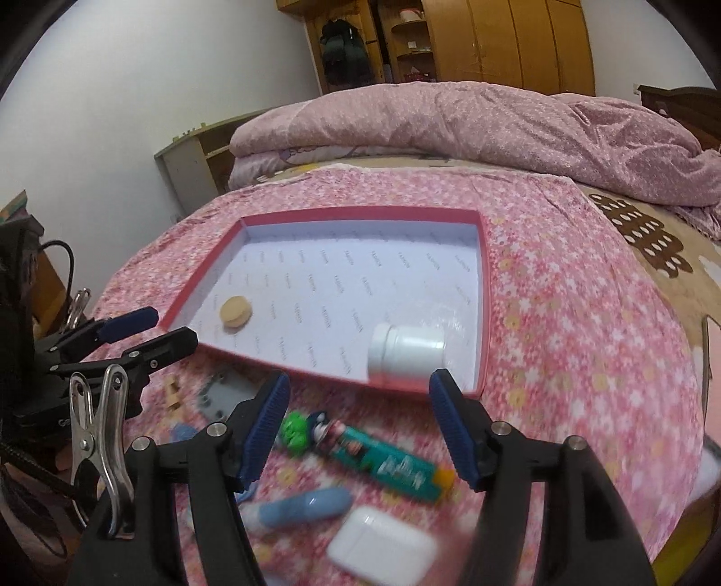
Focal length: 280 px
Q: Seen from the camera, in which direction would pushing the round gold ribbed disc sideways never bring it nearer to the white bottle at column 408, row 350: left or right?
A: left
Q: Suppose you list the objects from nearest to farthest relative to the camera. Is the round gold ribbed disc listed earlier than the white bottle at column 408, row 350?
A: no
Q: If the robot grabbed the round gold ribbed disc when it meant to grab the white bottle at column 408, row 350, did it err to the right or left?
A: left
Q: Does the white bottle at column 408, row 350 miss out on being the less distant of it and the round gold ribbed disc from the lens?
A: no
